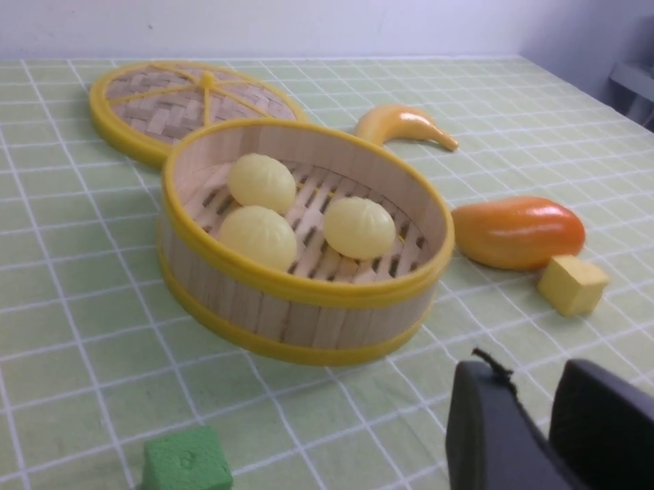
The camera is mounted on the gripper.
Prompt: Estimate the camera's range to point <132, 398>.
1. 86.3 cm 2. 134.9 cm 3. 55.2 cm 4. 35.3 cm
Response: 4

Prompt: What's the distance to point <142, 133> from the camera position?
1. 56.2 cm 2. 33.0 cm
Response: 1

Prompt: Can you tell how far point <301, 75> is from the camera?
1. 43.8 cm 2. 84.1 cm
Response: 2

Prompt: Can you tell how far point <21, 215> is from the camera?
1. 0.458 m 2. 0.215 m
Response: 1

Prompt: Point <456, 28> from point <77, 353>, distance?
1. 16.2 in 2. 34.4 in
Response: 2

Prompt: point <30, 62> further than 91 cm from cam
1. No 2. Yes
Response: 1

